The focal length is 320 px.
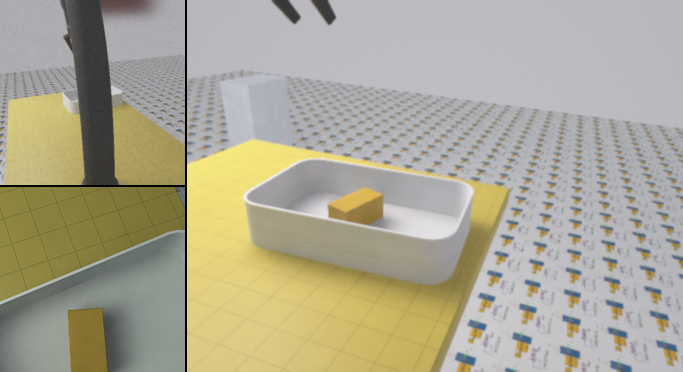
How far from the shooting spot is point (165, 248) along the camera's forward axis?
378 mm

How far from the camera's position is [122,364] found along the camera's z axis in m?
0.35

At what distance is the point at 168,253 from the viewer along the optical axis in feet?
1.26

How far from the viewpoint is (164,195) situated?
406mm

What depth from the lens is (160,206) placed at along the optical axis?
402mm

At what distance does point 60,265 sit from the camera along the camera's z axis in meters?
0.37

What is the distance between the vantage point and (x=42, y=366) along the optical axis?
34.1 cm

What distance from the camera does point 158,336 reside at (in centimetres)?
35.8
